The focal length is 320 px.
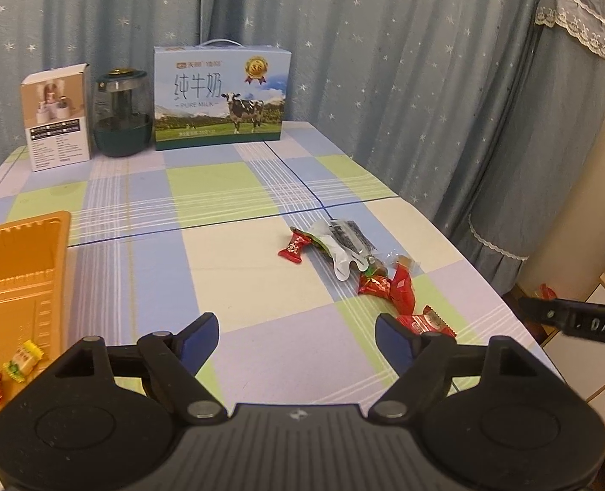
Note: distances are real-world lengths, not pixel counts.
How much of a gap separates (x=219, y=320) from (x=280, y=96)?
0.503 m

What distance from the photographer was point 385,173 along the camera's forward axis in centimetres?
127.7

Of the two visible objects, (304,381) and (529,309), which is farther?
(304,381)

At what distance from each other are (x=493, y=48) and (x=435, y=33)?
24.6 cm

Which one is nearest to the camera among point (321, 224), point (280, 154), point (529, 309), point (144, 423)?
point (144, 423)

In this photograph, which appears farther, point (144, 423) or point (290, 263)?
point (290, 263)

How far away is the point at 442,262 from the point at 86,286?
0.478m

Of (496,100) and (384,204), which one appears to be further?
(496,100)

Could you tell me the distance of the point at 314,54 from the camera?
0.770 metres

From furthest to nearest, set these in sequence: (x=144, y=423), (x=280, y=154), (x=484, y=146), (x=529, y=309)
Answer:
(x=484, y=146)
(x=280, y=154)
(x=529, y=309)
(x=144, y=423)

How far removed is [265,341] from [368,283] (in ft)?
0.462

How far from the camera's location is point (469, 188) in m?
1.347

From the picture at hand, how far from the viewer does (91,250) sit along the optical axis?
0.348 meters

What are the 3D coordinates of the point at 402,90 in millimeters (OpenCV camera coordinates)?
(367, -564, 1023)

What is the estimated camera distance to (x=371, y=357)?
307 mm

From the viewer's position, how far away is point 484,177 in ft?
4.300

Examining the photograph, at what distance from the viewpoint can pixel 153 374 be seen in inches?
2.86

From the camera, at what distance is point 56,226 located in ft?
0.952

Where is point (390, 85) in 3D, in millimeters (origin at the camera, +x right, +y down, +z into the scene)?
(312, -563, 995)

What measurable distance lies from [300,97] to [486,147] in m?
0.925

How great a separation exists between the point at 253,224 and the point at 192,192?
12.5cm

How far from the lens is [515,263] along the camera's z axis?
4.106ft

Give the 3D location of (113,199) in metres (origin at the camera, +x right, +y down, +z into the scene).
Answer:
(-0.295, -0.071, 0.433)
